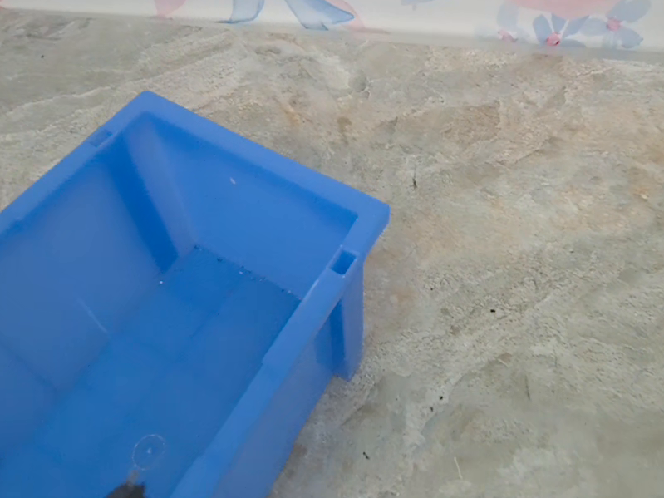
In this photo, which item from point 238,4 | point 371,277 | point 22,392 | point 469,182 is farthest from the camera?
point 238,4

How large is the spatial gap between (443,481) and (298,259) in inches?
5.49

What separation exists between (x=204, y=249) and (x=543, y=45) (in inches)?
14.62

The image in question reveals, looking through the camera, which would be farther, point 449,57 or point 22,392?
point 449,57

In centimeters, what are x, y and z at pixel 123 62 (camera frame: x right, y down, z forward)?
(-17.4, -15.2, 50.3)

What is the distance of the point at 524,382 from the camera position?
0.333m

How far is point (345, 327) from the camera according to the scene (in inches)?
11.09

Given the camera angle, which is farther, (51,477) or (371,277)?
(371,277)

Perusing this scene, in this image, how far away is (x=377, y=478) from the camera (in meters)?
0.314

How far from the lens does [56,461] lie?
1.085ft

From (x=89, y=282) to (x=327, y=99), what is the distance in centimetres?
22.8

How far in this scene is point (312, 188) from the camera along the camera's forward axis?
0.899ft

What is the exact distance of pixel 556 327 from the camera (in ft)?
1.146

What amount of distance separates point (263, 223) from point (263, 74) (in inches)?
8.19

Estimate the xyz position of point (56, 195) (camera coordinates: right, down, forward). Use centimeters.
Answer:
(-12.6, -2.6, 28.6)

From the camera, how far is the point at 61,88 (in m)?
0.489

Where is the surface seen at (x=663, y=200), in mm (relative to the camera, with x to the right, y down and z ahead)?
(254, -34, 394)

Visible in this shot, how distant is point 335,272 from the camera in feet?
0.823

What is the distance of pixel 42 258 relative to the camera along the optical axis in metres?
0.296

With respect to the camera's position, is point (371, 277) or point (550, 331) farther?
point (371, 277)

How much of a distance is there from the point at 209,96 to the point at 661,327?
379mm

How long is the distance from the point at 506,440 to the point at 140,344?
0.723 ft

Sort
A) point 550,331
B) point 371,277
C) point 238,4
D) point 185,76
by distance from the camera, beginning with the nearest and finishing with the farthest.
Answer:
point 550,331 < point 371,277 < point 185,76 < point 238,4
